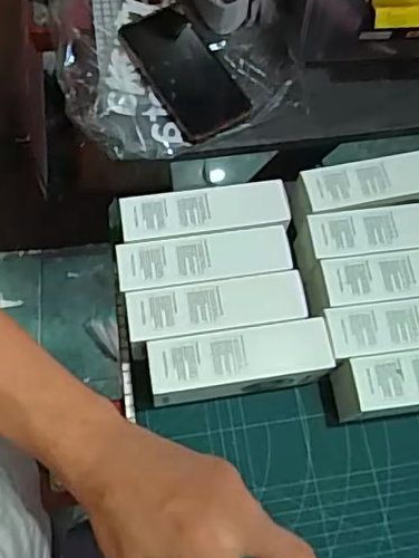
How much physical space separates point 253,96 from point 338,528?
0.422 metres

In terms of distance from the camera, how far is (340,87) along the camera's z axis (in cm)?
69.4

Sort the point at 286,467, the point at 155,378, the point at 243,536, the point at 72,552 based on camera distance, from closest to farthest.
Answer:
the point at 243,536 → the point at 155,378 → the point at 286,467 → the point at 72,552

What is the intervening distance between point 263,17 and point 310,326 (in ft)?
1.249

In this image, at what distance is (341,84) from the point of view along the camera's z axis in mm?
694

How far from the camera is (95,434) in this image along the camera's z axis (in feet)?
1.313

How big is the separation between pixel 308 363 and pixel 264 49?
1.193ft

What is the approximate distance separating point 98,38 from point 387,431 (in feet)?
1.632

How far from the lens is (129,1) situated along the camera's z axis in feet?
2.321

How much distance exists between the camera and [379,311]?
1.730 ft

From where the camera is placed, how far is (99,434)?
0.401 meters

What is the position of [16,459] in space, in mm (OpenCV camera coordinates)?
(-162, 149, 554)

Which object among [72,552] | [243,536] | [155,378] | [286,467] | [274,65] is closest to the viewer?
[243,536]

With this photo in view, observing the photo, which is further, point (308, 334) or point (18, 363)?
point (308, 334)

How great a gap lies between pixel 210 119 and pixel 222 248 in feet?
0.677

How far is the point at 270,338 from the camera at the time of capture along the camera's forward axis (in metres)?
0.515

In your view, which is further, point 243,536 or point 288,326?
point 288,326

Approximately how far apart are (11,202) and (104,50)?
0.690 meters

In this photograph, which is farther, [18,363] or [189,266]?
[189,266]

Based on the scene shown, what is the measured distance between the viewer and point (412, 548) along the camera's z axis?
54.2 cm

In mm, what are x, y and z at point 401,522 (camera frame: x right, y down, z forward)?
(156, 196, 548)

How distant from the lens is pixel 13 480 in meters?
0.548

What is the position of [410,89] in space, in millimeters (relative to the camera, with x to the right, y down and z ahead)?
(222, -209, 693)
